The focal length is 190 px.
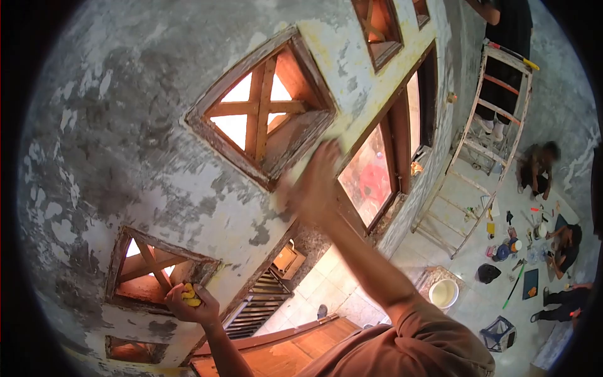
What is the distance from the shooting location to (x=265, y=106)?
0.969 ft

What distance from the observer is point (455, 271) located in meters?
1.740

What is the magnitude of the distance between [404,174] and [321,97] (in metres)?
0.844

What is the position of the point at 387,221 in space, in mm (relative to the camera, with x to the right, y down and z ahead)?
(478, 201, 1149)

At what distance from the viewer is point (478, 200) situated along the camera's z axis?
1914 mm

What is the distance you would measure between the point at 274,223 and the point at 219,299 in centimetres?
23.1

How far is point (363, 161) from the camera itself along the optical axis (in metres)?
2.563

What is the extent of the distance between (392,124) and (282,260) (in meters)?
2.311

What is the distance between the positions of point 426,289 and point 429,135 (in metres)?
1.149

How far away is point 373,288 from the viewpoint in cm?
32.5

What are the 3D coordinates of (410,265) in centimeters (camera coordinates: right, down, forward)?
(109.6, 84.9, 185.0)

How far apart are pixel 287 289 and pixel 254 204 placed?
2692 millimetres

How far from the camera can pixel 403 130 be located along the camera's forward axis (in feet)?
2.256

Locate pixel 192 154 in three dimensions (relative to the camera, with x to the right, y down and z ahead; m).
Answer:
(-0.151, -0.045, 0.207)

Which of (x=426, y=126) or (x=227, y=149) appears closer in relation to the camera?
(x=227, y=149)

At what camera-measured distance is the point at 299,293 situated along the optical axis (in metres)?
2.485

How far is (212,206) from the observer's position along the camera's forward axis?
0.260 m

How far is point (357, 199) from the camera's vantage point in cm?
81.5

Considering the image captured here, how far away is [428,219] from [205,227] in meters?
2.536
